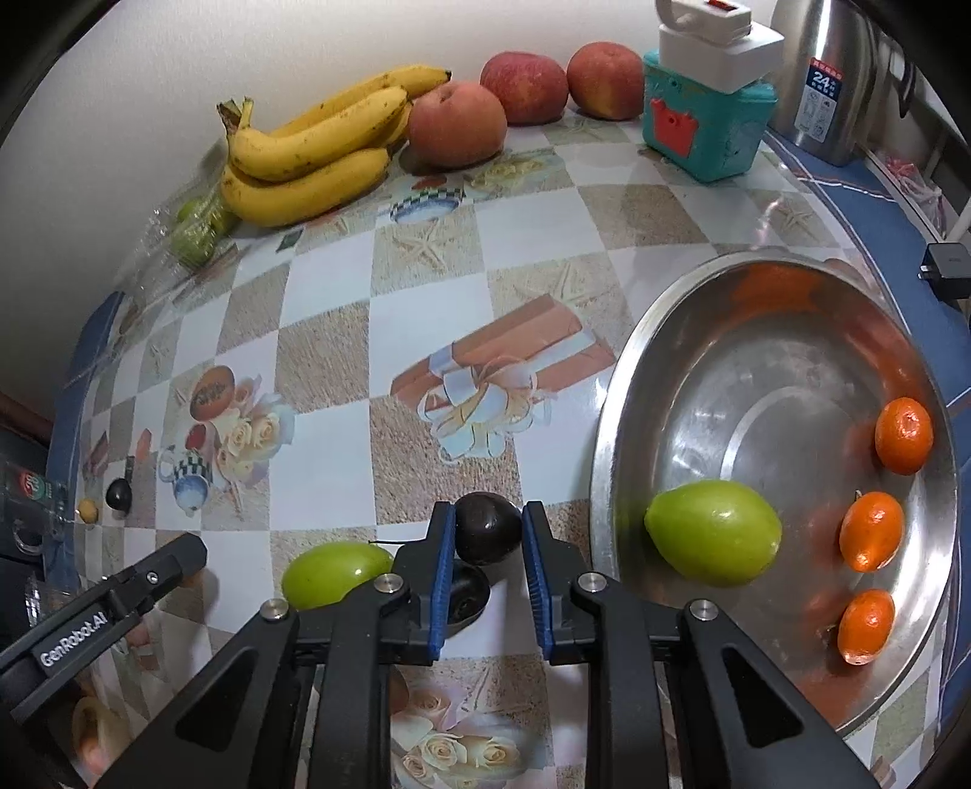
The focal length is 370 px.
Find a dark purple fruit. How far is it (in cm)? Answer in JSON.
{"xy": [488, 527], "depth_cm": 12.2}
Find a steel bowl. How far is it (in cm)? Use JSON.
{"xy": [612, 436], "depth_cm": 11.9}
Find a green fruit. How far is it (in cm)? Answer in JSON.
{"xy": [713, 531], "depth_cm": 10.2}
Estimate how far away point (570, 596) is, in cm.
7.7
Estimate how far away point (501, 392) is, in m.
0.17
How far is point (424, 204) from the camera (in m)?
0.22
